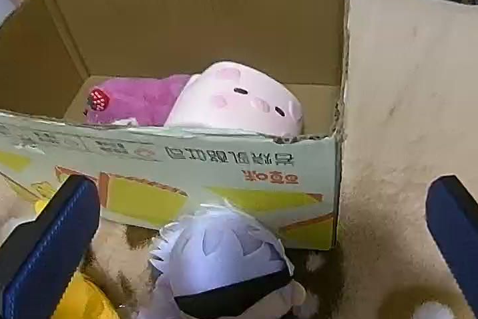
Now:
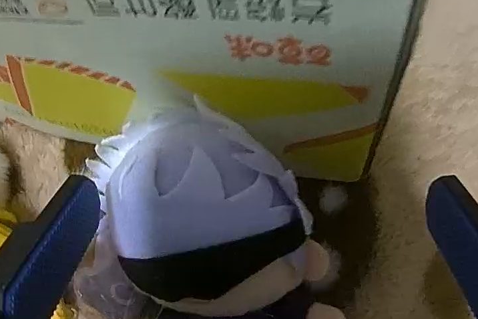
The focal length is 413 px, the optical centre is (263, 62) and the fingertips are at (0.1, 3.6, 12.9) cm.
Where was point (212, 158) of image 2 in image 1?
[236, 233]
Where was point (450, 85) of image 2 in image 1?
[397, 183]
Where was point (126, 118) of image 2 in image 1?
[180, 211]
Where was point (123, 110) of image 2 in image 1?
[178, 207]
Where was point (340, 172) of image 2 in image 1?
[317, 243]
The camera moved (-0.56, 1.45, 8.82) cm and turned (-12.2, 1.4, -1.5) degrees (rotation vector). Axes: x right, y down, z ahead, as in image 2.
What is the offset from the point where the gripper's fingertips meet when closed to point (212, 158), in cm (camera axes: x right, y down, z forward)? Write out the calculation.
Match in image 1: (236, 233)
Lens distortion: too large to triangulate
Estimated depth ≈ 10.8 cm
Right of the camera = (x − centre x) × depth ÷ focal length = (212 − 263) × 10.8 ÷ 413 = -1.3 cm
Down from the camera = (y − centre y) × depth ÷ focal length = (158 − 62) × 10.8 ÷ 413 = 2.5 cm
Offset = (right, down, depth) − fingertips = (-1.3, 2.5, 10.8) − (0.1, 3.6, 12.9) = (-1.4, -1.1, -2.1) cm
If I closed now, would that point be between the fingertips? maybe
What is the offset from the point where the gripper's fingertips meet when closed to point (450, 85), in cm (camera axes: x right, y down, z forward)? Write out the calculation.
Match in image 1: (397, 183)
Lens distortion: noticeable, but triangulation still works here
Without the rotation = (397, 183) rotated by (12.2, -1.4, 1.5) degrees = (379, 94)
Disparity in x = 379 − 450 = -71 px
Pixels from centre = 379 − 263 = 116 px
Depth = (focal length × move right − pixels from centre × move ahead) ÷ disparity = (413 × (-0.56) − 116 × 8.82) ÷ (-71) = (-231.28 − 1023.12) ÷ (-71) = -1254.4 ÷ (-71) = 17.7 cm
Right of the camera ≈ 8.6 cm
Down from the camera ≈ 1.0 cm
Offset = (right, down, depth) − fingertips = (8.6, 1.0, 17.7) − (0.1, 3.6, 12.9) = (8.5, -2.6, 4.8) cm
If I closed now, would that point be between the fingertips? no
